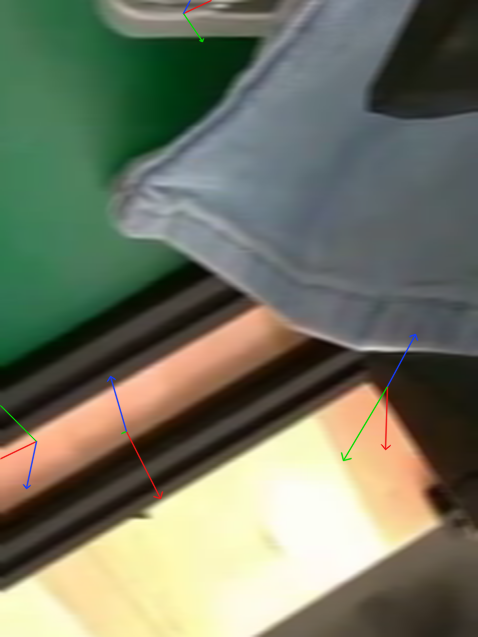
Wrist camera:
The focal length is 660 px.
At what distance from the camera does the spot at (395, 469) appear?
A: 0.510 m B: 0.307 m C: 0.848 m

B: 0.307 m

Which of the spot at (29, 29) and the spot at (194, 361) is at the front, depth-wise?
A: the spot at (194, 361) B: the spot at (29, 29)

B: the spot at (29, 29)

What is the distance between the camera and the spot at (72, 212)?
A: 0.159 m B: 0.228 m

B: 0.228 m

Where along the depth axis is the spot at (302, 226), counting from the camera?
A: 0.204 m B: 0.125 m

A: 0.204 m

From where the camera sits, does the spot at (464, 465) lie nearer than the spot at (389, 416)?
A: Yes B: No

A: Yes

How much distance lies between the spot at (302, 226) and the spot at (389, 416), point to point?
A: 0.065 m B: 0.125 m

B: 0.125 m

